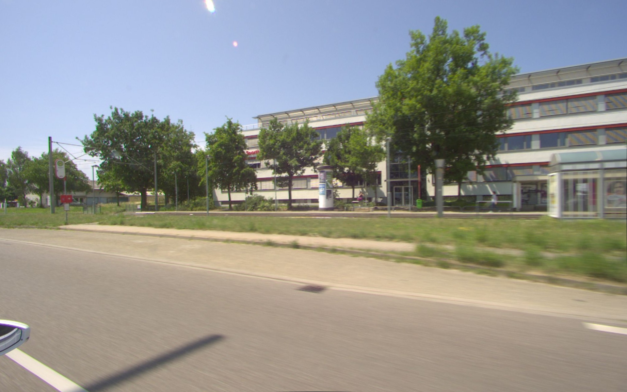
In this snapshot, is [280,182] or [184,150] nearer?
[280,182]

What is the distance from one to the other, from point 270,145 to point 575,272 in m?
29.5

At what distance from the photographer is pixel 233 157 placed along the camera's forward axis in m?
37.4

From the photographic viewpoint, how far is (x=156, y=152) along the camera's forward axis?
44.1 meters

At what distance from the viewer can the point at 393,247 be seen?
8.96m

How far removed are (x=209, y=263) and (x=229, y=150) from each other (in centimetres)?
3143

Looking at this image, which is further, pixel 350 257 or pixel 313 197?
pixel 313 197

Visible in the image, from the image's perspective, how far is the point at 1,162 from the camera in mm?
66320

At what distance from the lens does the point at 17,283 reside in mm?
6301

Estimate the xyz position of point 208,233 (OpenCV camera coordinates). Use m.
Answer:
(-4.47, 1.28, 13.60)

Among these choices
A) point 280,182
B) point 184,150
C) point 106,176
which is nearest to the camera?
point 280,182

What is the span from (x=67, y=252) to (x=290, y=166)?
25468 millimetres

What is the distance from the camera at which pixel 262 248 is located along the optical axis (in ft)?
33.5

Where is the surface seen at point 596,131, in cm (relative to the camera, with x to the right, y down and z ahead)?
(2808, -671, 3183)

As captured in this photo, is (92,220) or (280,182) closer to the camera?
(92,220)

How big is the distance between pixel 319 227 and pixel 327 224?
1196 mm

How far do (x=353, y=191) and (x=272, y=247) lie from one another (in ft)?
99.4

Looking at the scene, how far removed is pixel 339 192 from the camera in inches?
1712

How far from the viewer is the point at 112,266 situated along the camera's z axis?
8173mm

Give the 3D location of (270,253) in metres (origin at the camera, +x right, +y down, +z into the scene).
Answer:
(-1.24, 1.43, 9.26)

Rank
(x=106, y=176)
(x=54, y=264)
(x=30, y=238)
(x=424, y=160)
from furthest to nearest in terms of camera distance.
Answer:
(x=106, y=176), (x=424, y=160), (x=30, y=238), (x=54, y=264)

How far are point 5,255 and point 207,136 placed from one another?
30658 mm

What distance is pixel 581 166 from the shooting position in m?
13.2
